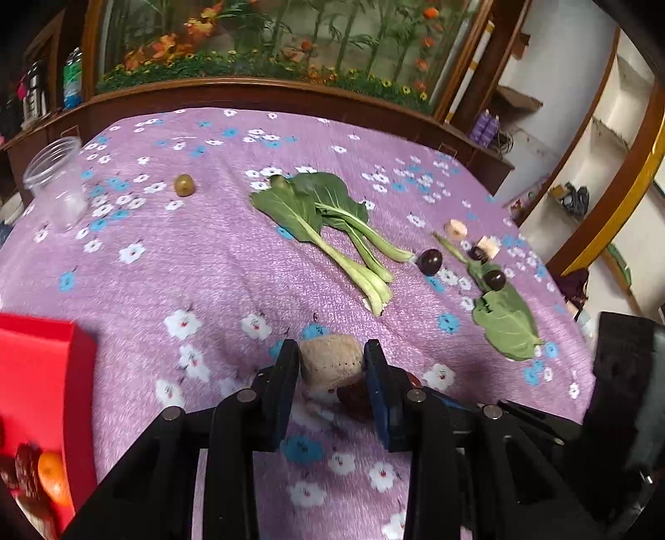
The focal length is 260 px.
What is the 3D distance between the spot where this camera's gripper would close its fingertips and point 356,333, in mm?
57

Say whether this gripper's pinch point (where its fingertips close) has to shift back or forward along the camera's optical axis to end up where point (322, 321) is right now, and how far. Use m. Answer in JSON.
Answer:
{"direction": "forward", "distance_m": 0.054}

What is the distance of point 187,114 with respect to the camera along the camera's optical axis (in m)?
0.36

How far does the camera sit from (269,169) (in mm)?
298

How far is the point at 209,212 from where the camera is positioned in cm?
22.2

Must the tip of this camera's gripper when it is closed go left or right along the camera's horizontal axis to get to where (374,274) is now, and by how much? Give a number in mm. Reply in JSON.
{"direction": "right", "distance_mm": 36}

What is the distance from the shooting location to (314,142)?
0.38 m

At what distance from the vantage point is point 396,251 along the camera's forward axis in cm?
24.2

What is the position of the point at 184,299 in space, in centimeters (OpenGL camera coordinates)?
(-10.7, -1.4, -16.4)

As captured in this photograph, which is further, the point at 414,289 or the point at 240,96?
the point at 240,96

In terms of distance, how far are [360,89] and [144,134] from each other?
1047mm

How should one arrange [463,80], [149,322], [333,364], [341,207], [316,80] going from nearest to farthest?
[333,364] → [149,322] → [341,207] → [316,80] → [463,80]

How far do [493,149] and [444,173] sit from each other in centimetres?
118.6

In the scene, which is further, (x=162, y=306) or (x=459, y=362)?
(x=459, y=362)

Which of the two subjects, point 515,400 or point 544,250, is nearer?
point 515,400

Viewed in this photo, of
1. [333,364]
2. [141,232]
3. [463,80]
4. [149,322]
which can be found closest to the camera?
[333,364]

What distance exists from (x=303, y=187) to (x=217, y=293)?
0.470ft

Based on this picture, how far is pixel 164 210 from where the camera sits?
8.29 inches

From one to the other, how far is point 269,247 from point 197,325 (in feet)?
0.30

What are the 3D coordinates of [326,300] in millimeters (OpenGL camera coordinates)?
(-4, -15, -194)

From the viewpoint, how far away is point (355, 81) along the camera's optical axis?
93.7cm

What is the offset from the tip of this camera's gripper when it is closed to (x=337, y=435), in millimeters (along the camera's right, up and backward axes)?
(4, -61, -5)

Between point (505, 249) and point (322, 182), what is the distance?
0.31m

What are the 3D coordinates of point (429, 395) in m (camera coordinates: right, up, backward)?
(0.033, -0.039, -0.076)

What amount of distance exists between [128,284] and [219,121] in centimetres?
35.3

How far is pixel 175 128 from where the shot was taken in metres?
0.32

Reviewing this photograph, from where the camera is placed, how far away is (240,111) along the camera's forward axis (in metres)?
0.41
